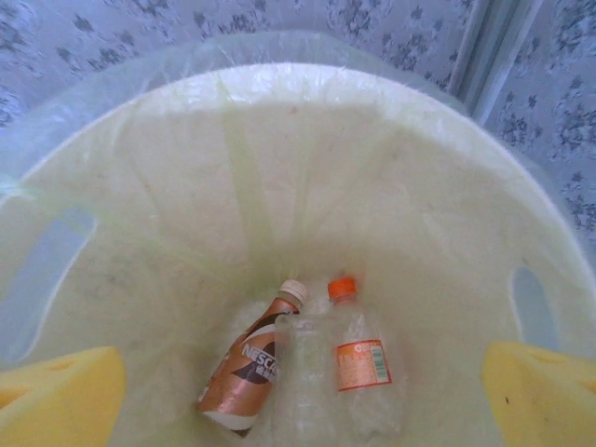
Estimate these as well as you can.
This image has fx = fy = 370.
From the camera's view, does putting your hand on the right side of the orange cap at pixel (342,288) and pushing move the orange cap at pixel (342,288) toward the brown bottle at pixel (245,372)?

yes

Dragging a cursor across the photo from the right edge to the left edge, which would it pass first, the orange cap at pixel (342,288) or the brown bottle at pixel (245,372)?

the orange cap

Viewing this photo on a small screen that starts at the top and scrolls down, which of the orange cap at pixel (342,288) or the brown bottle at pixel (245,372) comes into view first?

the orange cap

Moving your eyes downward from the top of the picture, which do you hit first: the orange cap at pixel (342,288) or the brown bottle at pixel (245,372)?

the orange cap

